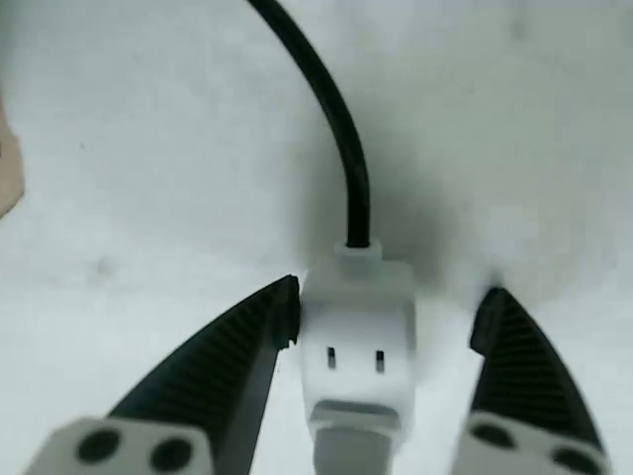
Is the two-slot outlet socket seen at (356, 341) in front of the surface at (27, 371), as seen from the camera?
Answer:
Yep
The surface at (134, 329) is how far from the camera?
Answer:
Approximately 15.6 cm
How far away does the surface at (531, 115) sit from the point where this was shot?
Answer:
Approximately 10.8 cm
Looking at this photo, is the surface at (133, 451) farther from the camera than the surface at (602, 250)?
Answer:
Nope
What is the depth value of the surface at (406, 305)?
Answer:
Approximately 10.4 cm
